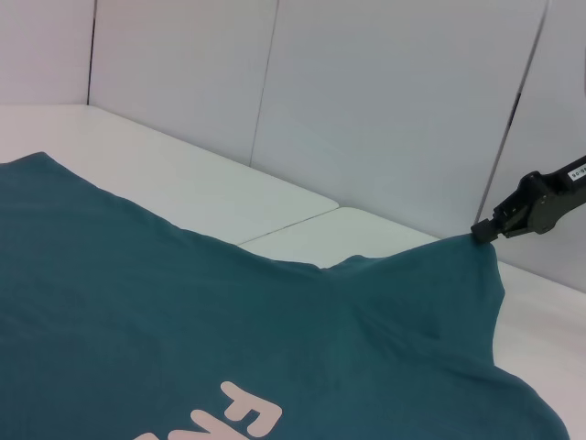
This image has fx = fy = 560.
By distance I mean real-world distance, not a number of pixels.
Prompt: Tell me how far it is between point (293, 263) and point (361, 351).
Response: About 16.3 centimeters, straight-line.

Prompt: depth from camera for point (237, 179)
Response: Point (237, 179) sits about 87.4 centimeters away.

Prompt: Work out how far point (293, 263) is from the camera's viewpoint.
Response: Point (293, 263) sits about 60.2 centimeters away.

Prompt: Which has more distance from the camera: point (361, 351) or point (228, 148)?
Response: Point (228, 148) sits farther back.

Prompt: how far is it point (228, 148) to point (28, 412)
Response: About 69.8 centimeters.

